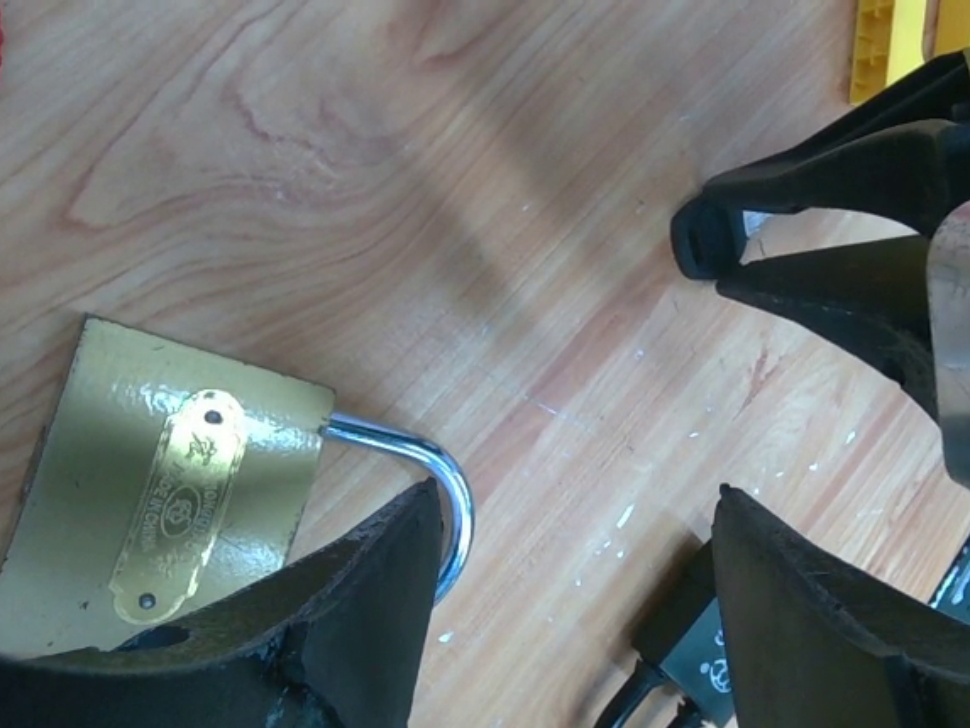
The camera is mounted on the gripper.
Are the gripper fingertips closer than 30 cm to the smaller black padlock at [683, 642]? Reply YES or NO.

YES

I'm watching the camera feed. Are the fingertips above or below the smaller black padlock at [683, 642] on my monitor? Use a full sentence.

In the photo, the fingertips are above the smaller black padlock at [683, 642].

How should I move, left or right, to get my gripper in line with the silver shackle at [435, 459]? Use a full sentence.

Compared with the jaws, the silver shackle at [435, 459] is off to the left.

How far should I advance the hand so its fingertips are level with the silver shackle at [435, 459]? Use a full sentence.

Along the gripper's pointing direction, the silver shackle at [435, 459] lies ahead of the fingertips by 3 cm.

